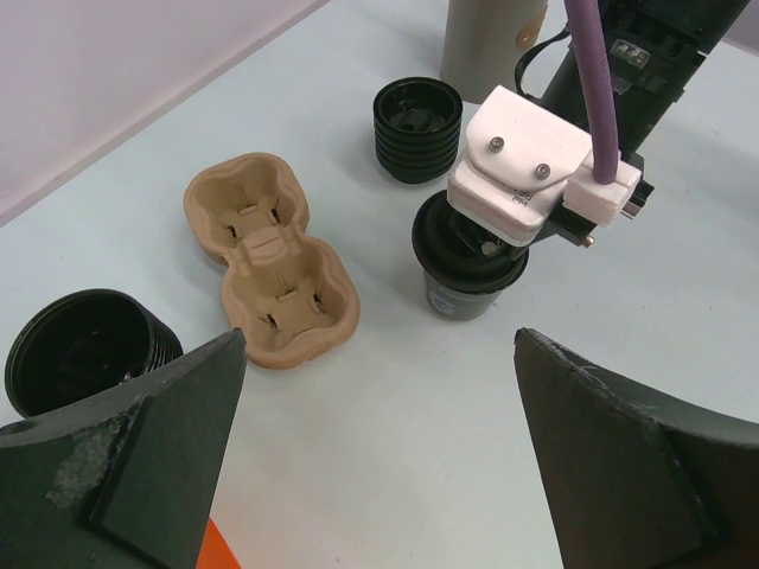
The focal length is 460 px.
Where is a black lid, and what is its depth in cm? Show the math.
Position in the image: (463, 255)
Endpoints: (416, 218), (509, 284)
Apparent size = √((509 - 416)² + (284 - 218)²) = 114 px
True size ≈ 8.8 cm
Depth = focal length × true size / apparent size = 460 × 8.8 / 114 = 35.5 cm
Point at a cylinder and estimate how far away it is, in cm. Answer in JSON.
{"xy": [489, 32], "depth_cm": 48.8}
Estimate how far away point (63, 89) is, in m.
0.48
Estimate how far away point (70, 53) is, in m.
0.47
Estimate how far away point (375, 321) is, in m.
0.44
